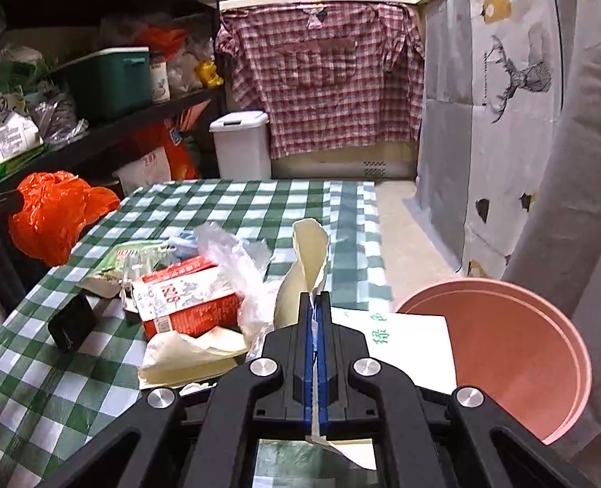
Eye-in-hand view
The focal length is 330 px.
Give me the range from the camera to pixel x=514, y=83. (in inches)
Somewhere near 18.0in.
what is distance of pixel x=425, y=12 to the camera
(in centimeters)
95.5cm, roughly.
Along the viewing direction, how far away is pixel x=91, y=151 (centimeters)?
Maybe 50.2cm.
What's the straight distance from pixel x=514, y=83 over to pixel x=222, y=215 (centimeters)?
Straight line: 57.9cm.
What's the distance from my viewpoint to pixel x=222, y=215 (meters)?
Close to 0.521m.
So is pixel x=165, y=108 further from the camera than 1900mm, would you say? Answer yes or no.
no
